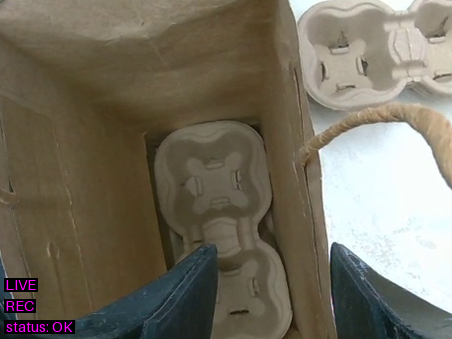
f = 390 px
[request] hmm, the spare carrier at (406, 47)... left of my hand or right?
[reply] Right
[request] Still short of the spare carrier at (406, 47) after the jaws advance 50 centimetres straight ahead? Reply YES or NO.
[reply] NO
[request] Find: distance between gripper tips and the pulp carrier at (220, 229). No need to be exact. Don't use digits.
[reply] Twenty-three centimetres
